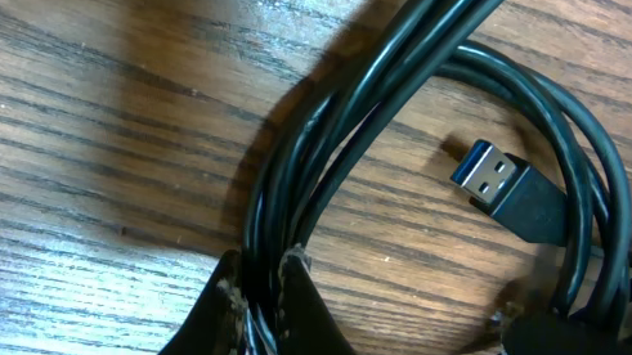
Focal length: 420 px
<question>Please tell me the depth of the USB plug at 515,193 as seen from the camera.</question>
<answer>10.3 cm</answer>
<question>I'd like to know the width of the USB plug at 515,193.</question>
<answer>1.6 cm</answer>
